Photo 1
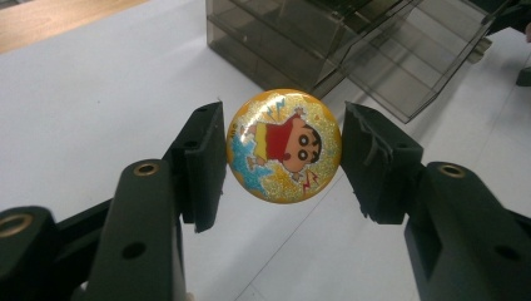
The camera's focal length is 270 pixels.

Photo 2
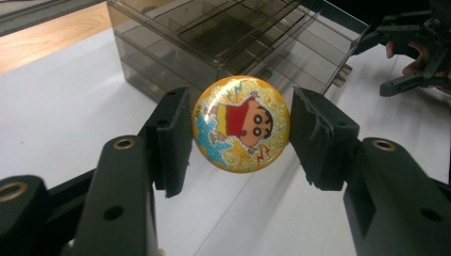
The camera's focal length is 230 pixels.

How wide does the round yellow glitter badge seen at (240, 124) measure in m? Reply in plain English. Maybe 0.039 metres.
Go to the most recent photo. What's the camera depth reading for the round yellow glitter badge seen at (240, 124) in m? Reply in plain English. Depth: 0.090 metres.
